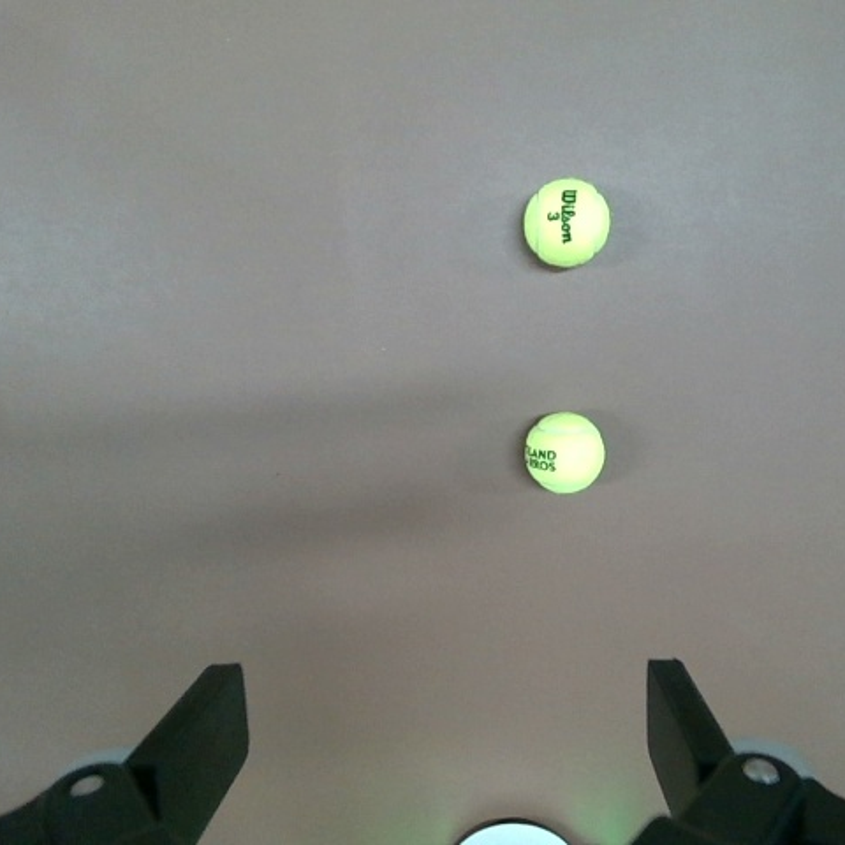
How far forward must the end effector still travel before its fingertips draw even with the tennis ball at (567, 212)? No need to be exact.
That'd be 37 cm.

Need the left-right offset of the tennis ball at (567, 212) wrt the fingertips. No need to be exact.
Approximately 7 cm to the right.

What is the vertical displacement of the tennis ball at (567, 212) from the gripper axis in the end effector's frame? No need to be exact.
Nudge it 18 cm up.

